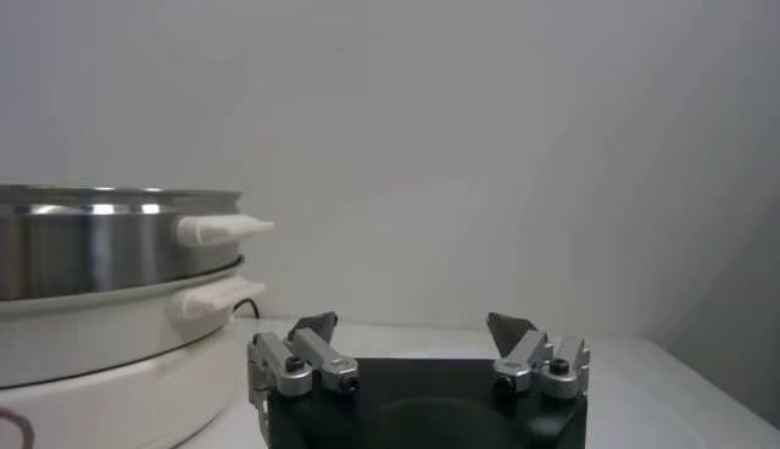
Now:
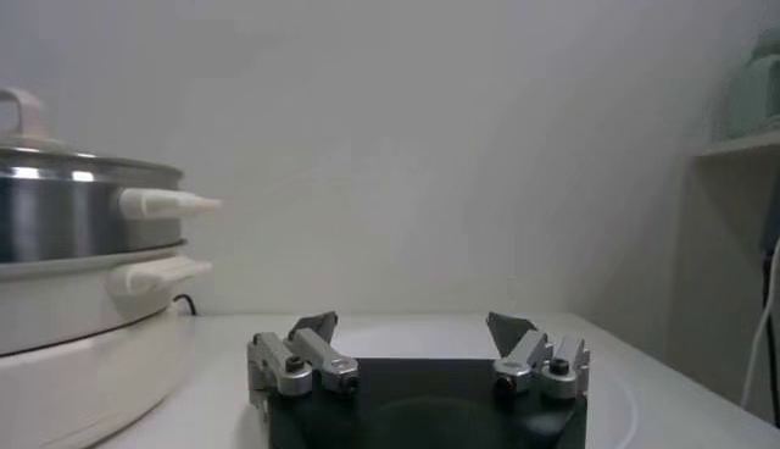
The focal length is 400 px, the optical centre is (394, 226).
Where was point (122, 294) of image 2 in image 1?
[179, 318]
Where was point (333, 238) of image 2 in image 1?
[388, 250]
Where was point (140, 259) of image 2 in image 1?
[199, 283]
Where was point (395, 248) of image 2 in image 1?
[451, 262]
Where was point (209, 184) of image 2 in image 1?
[271, 195]
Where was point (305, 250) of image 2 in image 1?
[361, 262]
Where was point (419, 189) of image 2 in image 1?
[478, 203]
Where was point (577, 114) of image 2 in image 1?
[658, 121]
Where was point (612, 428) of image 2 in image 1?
out of view
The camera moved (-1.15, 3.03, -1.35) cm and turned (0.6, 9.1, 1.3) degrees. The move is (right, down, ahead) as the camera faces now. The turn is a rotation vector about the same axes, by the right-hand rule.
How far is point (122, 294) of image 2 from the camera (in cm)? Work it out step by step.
Same point in image 1: (179, 318)
Lens distortion: small
Corrected for the turn = (179, 318) rotated by (-0.6, -9.1, -1.3) degrees = (90, 339)
Disparity in y = 339 - 294 = 45 px
Pixels from centre = 339 - 226 = 113 px
Depth = (focal length × move down - pixels from centre × move ahead) / disparity = (400 × 3.03 - 113 × (-1.35)) / 45 = (1212 - (-152.55)) / 45 = 1364.55 / 45 = 30.3 cm
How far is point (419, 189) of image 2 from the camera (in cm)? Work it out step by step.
Same point in image 1: (478, 203)
Lens distortion: small
Corrected for the turn = (478, 203) rotated by (-0.6, -9.1, -1.3) degrees = (413, 206)
Disparity in y = 206 - 189 = 17 px
Pixels from centre = 206 - 226 = -20 px
Depth = (focal length × move down - pixels from centre × move ahead) / disparity = (400 × 3.03 - (-20) × (-1.35)) / 17 = (1212 - 27) / 17 = 1185 / 17 = 69.7 cm
